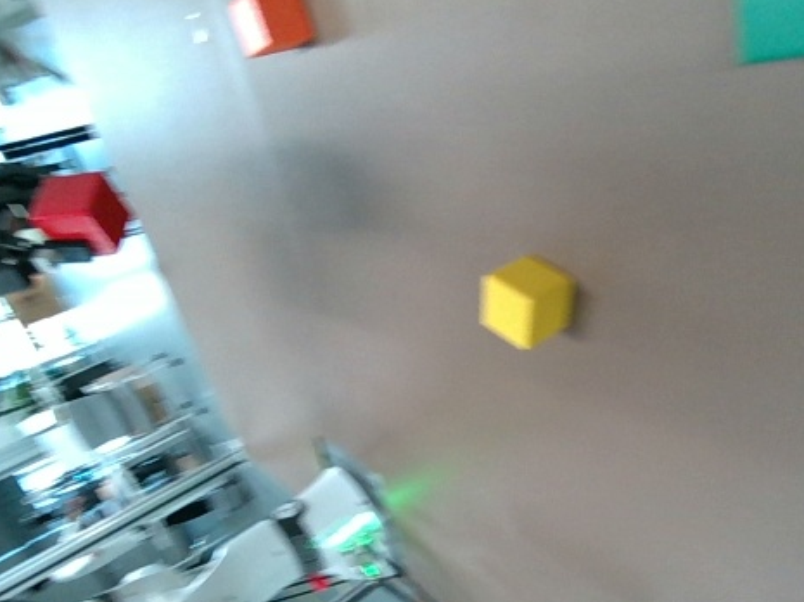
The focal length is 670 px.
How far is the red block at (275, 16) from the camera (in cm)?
65.2
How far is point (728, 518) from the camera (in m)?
0.519
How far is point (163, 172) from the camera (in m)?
1.136
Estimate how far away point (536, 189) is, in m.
0.511
